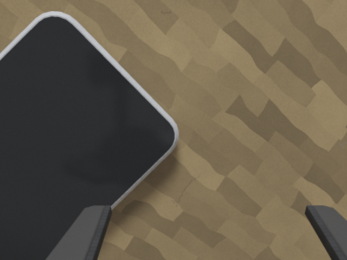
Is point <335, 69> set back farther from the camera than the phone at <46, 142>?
yes

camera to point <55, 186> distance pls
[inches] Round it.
5 in

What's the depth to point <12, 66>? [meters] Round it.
0.10 m

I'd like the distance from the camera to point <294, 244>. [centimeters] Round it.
15 cm

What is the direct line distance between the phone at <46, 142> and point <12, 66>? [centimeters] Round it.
3 cm

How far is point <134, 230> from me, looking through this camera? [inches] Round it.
5 in

